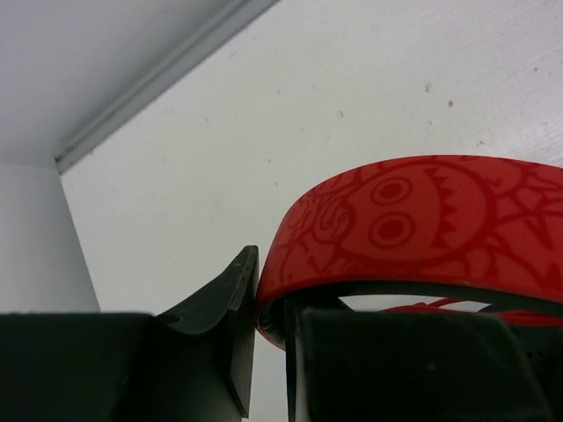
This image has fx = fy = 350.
The extra depth of the spot at pixel (333, 59) over the spot at pixel (466, 165) is 291 mm.
From the viewpoint of this photo, the spot at pixel (67, 227) is 645 mm away.
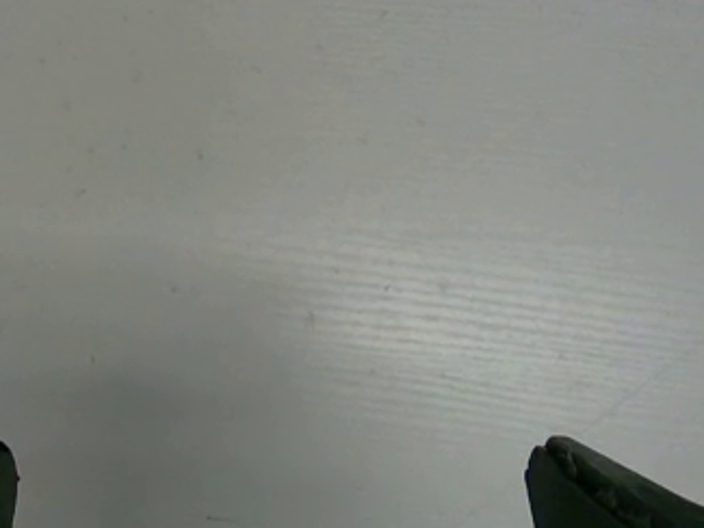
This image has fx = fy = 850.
The extra depth of the spot at pixel (20, 379) over the spot at pixel (533, 494) is 177 mm.
From the viewpoint of this photo, the spot at pixel (109, 44) is 336 mm away.
